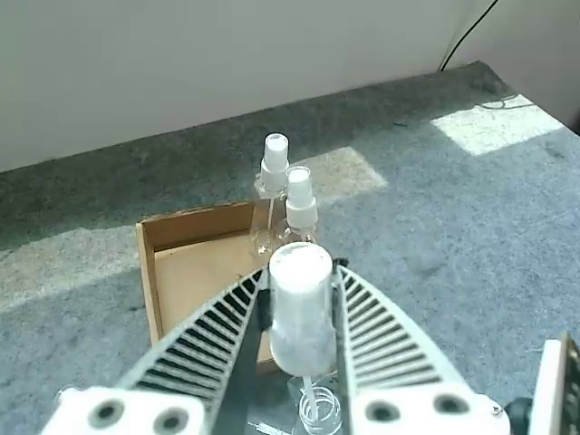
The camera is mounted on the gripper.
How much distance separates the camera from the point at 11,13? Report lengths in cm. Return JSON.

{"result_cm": 34.6}

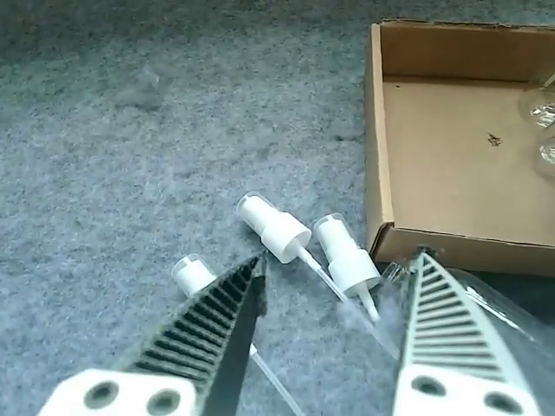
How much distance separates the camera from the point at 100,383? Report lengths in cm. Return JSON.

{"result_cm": 7.6}

